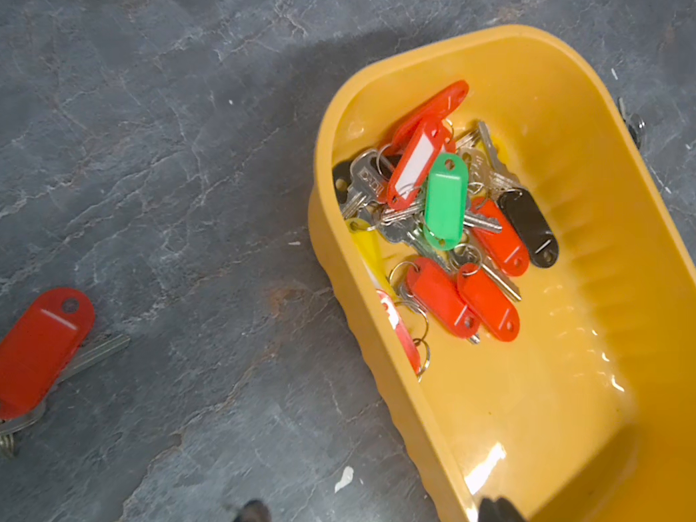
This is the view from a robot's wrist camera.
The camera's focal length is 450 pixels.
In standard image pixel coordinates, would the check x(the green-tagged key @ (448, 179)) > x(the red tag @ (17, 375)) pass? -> yes
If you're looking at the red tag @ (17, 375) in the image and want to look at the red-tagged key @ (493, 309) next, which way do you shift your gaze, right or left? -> right
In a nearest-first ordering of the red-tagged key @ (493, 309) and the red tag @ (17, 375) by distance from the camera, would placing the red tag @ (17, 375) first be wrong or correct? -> correct
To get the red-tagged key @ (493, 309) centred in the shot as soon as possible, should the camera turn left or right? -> right
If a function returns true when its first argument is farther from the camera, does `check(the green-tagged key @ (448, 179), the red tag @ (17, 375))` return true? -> yes
